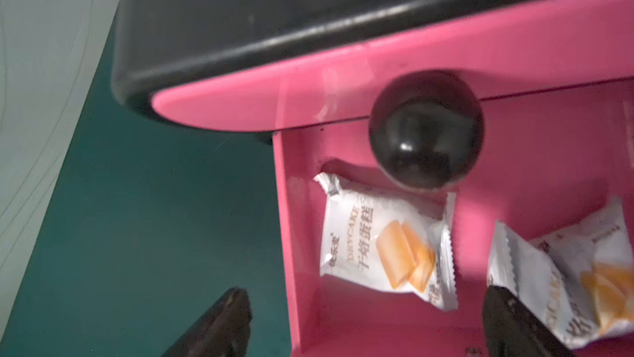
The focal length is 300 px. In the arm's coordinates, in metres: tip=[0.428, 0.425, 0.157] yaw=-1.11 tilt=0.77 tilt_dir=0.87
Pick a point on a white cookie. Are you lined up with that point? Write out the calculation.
White cookie: pixel (386, 247)
Going straight down, the gripper lands at: (395, 280)
Offset right in the picture ≈ -0.004 m
Offset up in the picture ≈ 0.014 m
Picture right, in the arm's axes = (cos(yaw), sin(yaw)) = (cos(-1.11), sin(-1.11)) = (0.445, -0.896)
Picture up, in the arm's axes = (-sin(yaw), cos(yaw)) = (0.896, 0.445)
Move = offset right · picture right + offset up · picture up = -0.004 · (0.445, -0.896) + 0.014 · (0.896, 0.445) = (0.011, 0.010) m
New position = tip + move = (0.428, 0.425) + (0.011, 0.010) = (0.439, 0.435) m
Length of the move = √(0.011² + 0.010²) = 0.015 m
Lined up (within 0.02 m)? 0.015 < 0.02, so yes
